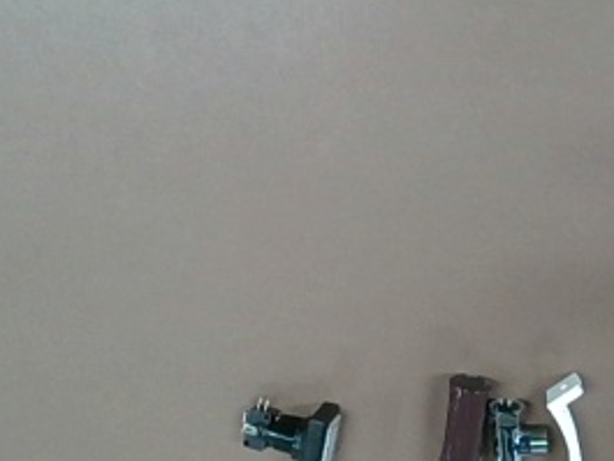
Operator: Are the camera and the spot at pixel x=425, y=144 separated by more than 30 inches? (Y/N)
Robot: N.
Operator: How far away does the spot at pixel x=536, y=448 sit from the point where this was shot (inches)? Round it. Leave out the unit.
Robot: 24
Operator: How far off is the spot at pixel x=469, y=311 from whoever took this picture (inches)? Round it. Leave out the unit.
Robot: 24
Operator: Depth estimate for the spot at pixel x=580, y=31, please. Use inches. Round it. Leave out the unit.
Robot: 22
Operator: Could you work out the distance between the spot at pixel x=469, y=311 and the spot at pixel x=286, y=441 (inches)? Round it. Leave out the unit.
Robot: 6
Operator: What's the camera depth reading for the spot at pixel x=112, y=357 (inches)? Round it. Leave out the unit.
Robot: 26
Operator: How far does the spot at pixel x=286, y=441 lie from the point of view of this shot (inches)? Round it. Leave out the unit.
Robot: 25
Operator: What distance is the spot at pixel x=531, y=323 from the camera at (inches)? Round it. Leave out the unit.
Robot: 24
